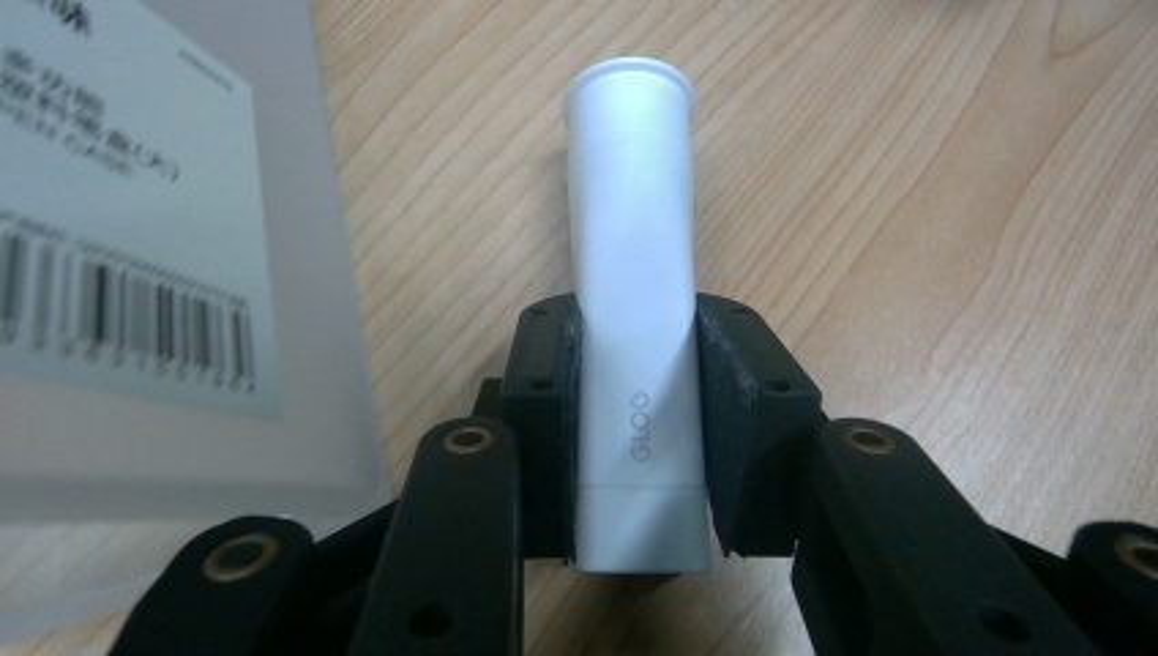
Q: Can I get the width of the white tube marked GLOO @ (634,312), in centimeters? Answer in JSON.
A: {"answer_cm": 1.7}
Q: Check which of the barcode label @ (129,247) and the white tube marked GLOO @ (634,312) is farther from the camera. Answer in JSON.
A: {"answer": "white tube marked GLOO"}
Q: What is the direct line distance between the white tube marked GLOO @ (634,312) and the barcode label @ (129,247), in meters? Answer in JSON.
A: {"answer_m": 0.062}
